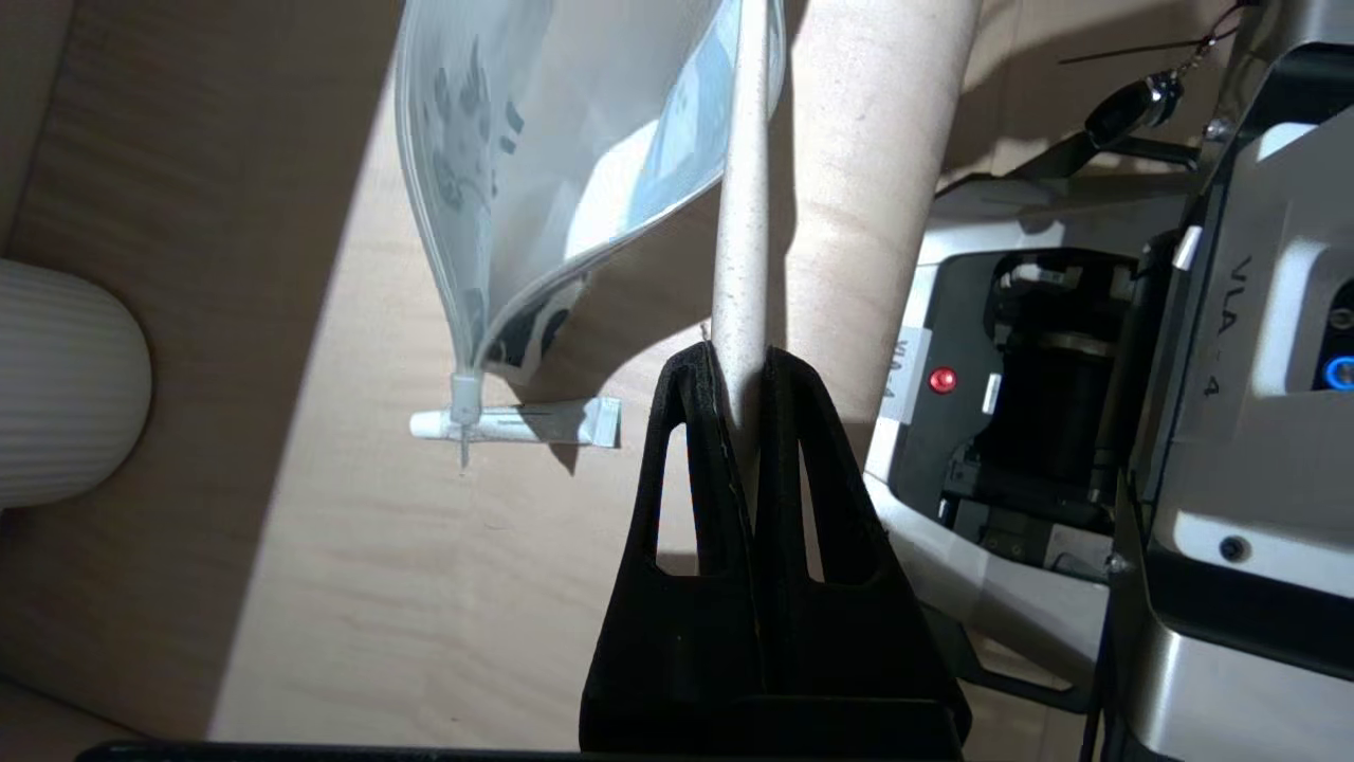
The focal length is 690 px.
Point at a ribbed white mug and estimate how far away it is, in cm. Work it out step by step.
Location: (72, 342)
Opposite edges: (75, 277), (75, 493)
Apparent span = 493 − 277 = 216 px
Physical span ≈ 8.1 cm
Distance = focal length × physical span / apparent span = 690 × 8.1 / 216 = 25.9 cm
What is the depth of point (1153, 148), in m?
0.716
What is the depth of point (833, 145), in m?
0.234
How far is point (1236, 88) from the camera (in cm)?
33.1
